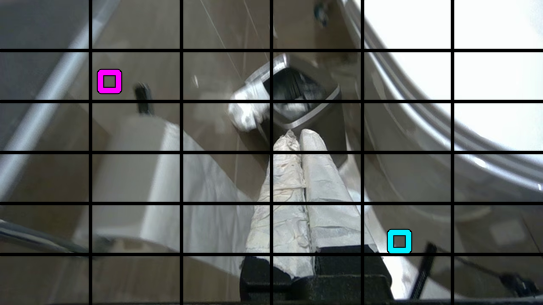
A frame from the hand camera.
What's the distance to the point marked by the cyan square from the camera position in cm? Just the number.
68.0
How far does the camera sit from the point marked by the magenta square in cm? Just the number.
28.0
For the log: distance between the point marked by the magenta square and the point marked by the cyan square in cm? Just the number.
68.7
